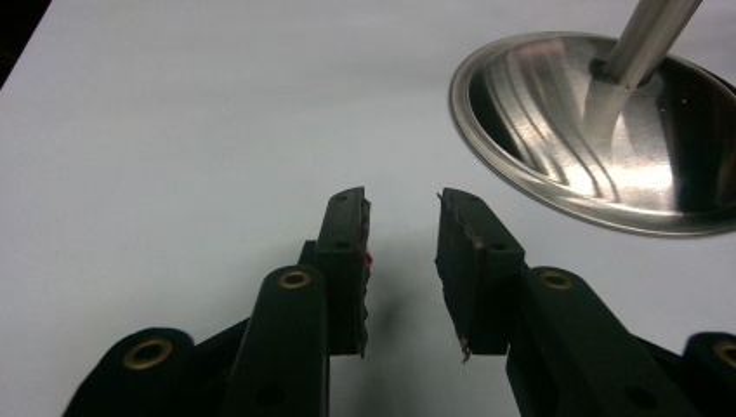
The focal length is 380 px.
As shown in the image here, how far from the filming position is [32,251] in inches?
5.34

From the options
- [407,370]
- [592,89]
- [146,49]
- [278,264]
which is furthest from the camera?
[146,49]

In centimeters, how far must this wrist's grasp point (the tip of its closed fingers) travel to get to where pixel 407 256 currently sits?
2.7

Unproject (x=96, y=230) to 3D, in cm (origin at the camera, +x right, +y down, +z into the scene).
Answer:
(-10.3, 0.8, 14.1)

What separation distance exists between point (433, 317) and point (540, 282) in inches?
2.32

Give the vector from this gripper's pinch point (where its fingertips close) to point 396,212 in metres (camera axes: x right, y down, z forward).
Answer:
(0.001, 0.000, 0.034)

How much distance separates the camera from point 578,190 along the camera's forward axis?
0.147 metres

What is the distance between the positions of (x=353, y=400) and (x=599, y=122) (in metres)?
0.157

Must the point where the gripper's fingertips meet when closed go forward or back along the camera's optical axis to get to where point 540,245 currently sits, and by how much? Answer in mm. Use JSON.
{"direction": "forward", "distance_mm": 23}

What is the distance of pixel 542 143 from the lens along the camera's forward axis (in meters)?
0.163

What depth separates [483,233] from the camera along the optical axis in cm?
7.5

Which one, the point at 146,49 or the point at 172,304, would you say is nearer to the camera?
the point at 172,304

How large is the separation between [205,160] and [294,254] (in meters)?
0.065

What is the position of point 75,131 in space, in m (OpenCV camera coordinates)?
(-0.139, -0.037, 0.177)

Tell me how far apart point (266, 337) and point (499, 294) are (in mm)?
43

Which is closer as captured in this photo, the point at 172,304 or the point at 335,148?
the point at 172,304

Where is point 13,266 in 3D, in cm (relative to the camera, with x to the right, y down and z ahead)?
(-12.5, 2.0, 13.2)

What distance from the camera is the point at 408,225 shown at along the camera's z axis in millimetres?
142

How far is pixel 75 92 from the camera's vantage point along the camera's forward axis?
0.643 ft

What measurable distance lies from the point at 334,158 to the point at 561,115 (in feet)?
0.350

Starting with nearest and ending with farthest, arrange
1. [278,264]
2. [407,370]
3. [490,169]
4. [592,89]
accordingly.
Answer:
[407,370], [278,264], [490,169], [592,89]

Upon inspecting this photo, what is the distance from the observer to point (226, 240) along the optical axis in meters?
0.138

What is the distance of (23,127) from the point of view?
0.178 m

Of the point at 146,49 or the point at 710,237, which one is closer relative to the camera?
the point at 710,237

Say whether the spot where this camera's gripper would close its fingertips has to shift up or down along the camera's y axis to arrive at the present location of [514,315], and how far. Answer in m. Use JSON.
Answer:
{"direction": "down", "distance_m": 0.018}

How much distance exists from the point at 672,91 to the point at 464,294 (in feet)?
0.595

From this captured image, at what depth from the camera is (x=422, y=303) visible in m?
0.122
